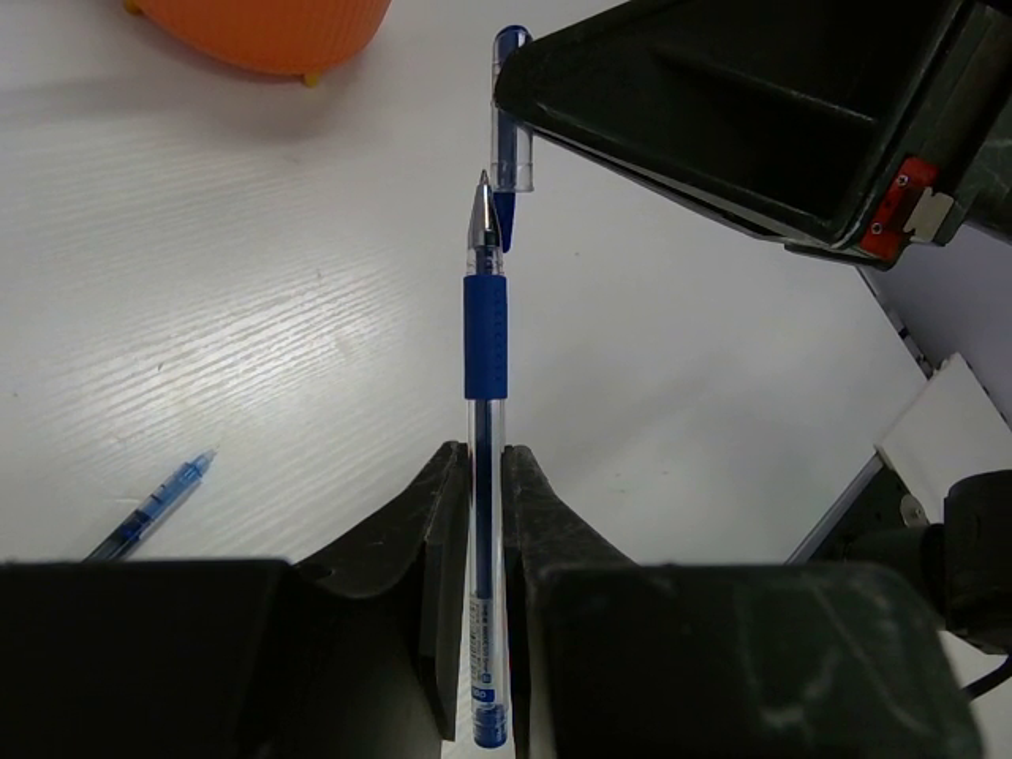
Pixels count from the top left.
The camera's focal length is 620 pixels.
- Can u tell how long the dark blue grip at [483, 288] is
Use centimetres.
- Around 2.8 cm, longest side.
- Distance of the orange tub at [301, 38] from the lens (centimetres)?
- It's 30.3 cm away.
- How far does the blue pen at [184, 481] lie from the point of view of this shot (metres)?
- 0.247 m or so.
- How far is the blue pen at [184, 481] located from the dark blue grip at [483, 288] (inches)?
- Best guess: 6.8 in.
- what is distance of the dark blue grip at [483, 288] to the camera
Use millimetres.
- 141 mm from the camera.
